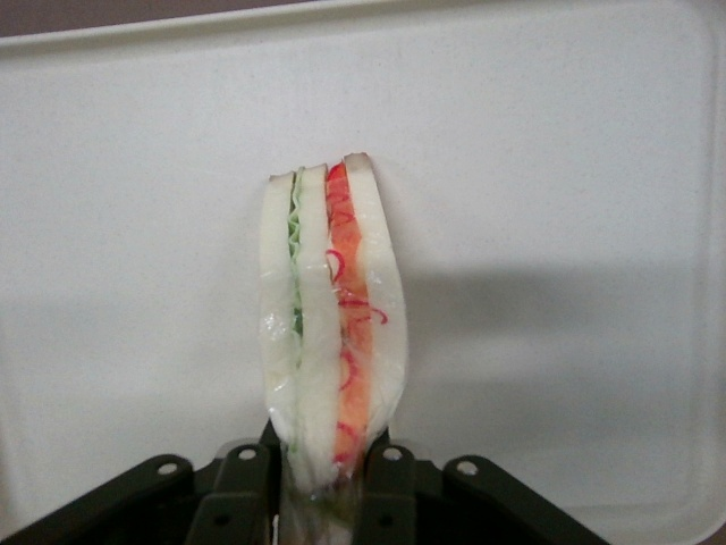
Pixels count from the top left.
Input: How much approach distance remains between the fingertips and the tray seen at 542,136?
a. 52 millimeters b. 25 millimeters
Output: a.
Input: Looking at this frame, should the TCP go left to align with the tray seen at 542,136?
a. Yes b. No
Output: b.
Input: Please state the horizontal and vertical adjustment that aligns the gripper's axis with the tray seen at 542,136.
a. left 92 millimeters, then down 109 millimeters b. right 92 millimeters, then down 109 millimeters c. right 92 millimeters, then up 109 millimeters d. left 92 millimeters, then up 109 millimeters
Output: c.
